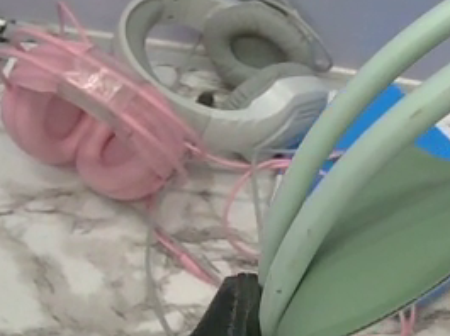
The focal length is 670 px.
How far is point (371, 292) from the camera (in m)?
0.100
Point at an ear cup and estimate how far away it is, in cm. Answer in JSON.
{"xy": [250, 36], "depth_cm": 66.9}
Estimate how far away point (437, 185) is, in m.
0.113
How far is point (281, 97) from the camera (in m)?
0.596
